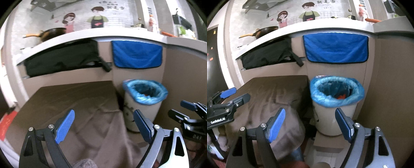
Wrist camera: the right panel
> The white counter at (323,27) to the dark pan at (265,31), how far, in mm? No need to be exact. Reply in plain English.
About 689 mm apart.
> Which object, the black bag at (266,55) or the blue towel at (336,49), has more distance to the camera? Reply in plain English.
The black bag lies farther out.
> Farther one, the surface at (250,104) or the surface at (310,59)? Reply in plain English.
The surface at (310,59) is deeper.
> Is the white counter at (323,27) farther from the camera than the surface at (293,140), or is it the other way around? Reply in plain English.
The white counter at (323,27) sits farther back.
